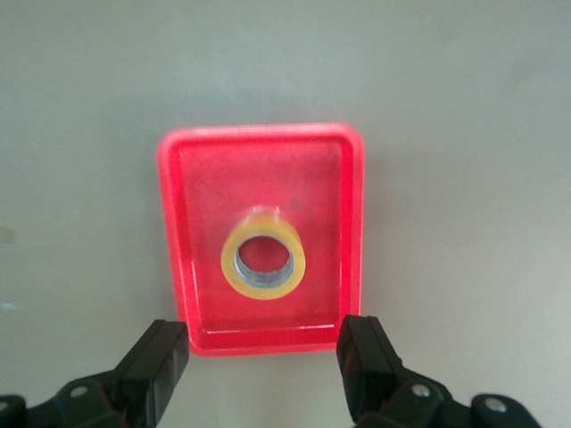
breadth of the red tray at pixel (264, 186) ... 265 millimetres
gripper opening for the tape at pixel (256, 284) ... 112 millimetres
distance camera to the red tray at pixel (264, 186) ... 481 millimetres
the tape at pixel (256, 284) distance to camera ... 481 millimetres
